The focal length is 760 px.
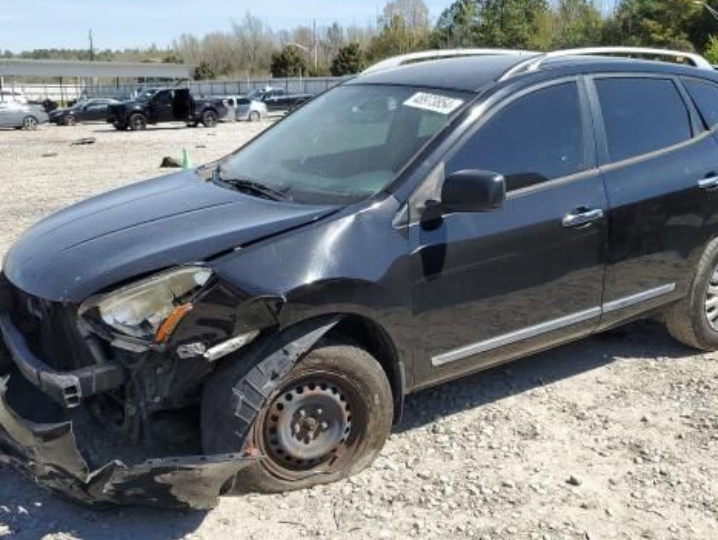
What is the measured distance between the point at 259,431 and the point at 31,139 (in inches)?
1082

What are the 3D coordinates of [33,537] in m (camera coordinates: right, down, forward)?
(-1.33, 1.09, 3.10)

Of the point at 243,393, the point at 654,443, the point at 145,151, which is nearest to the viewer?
the point at 243,393

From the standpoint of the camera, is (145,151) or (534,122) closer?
(534,122)

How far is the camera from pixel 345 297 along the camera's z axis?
128 inches

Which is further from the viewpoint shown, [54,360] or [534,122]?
[534,122]

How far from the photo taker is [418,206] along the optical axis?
3483 mm

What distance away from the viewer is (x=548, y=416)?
4.11 metres

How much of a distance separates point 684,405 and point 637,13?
74.6 meters

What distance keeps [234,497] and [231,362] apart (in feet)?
2.24

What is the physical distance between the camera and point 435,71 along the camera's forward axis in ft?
14.2

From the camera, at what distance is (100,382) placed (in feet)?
9.78

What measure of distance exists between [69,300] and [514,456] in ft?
7.13

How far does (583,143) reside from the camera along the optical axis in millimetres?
4097

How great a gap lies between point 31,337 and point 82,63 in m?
63.3

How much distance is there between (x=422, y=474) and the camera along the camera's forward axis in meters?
3.55

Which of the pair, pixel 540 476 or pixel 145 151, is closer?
pixel 540 476

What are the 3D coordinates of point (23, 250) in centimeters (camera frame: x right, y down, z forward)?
(-160, -9, 368)

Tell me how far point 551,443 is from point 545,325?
61 cm

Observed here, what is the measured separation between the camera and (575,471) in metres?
3.57

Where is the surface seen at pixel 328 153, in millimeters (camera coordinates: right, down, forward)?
(-162, -617, 4075)

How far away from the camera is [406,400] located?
4312 millimetres

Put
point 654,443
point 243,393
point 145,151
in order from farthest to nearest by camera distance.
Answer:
point 145,151
point 654,443
point 243,393
